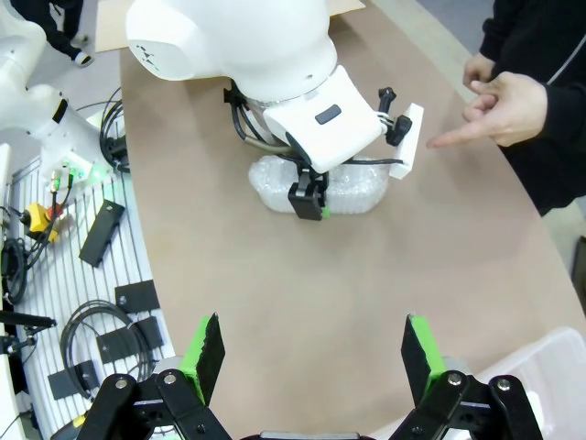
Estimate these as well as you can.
Is pixel <201, 127> more remote from the camera than pixel <284, 339>? Return JSON.

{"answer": true}

Would you say pixel <283, 133> or pixel <398, 296> is farther from the camera? Return JSON.

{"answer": "pixel <398, 296>"}

Is pixel <350, 73> at a shallower depth than pixel <511, 346>? Return JSON.

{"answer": false}

Report the depth value at pixel <323, 297>. I need it in centimetres. Return JSON.

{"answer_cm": 43.3}

Distance of pixel <323, 297> relative to pixel <511, 346>? I need it in centimetres. Return JSON.

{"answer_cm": 28.6}

